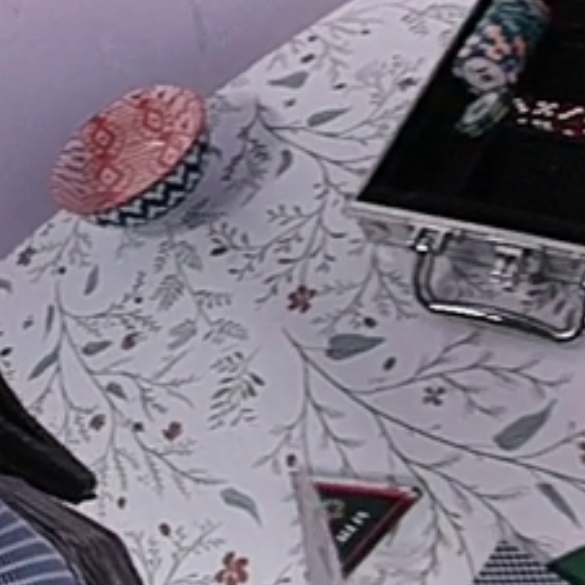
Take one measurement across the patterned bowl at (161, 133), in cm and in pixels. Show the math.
Real size ≈ 11.4 cm
Edge pixels: (81, 215), (200, 96)
Size in the image = √((200 − 81)² + (215 − 96)²) = 168 px
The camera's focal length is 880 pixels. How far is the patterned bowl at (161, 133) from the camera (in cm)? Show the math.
Distance from the camera = focal length × real size ÷ size in the image = 880 × 11.4 ÷ 168 = 59.7 cm
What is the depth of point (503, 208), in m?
0.471
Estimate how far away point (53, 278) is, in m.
0.594
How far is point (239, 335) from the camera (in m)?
0.507
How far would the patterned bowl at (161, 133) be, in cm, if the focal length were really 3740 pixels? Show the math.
Distance from the camera = focal length × real size ÷ size in the image = 3740 × 11.4 ÷ 168 = 253.8 cm
